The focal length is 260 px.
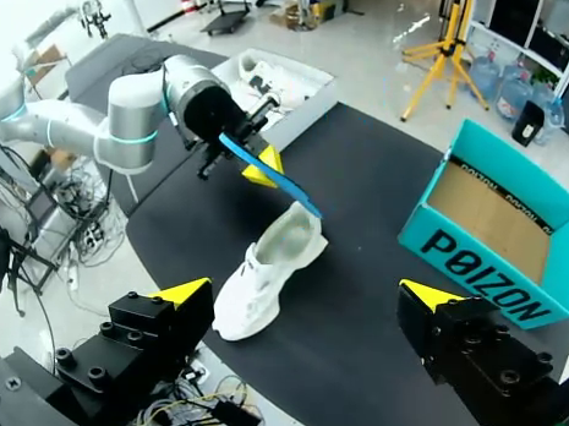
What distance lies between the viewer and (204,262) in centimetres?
54.3

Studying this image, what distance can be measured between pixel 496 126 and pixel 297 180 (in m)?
2.03

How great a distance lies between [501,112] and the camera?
1.51m

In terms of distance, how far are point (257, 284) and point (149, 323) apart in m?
0.33

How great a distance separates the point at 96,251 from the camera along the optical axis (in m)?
1.48

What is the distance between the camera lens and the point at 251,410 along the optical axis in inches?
34.94

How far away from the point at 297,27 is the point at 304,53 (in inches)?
27.99

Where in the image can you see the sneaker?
[269,265]

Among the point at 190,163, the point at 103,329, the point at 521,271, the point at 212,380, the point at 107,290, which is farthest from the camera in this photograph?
the point at 107,290

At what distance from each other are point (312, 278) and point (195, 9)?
18.303 feet

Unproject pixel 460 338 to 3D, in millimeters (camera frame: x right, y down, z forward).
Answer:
(53, 41, 60)

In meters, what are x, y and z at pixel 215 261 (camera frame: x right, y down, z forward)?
(-0.148, 0.105, 0.541)

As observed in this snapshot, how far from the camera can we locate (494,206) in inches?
19.19

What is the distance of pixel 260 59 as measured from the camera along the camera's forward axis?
74.2 centimetres

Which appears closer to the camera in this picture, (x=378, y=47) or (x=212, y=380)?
(x=212, y=380)

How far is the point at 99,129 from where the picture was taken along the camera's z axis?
1.174ft

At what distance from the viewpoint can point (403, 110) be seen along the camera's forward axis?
67.51 inches

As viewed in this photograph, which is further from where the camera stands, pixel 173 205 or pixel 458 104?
pixel 458 104
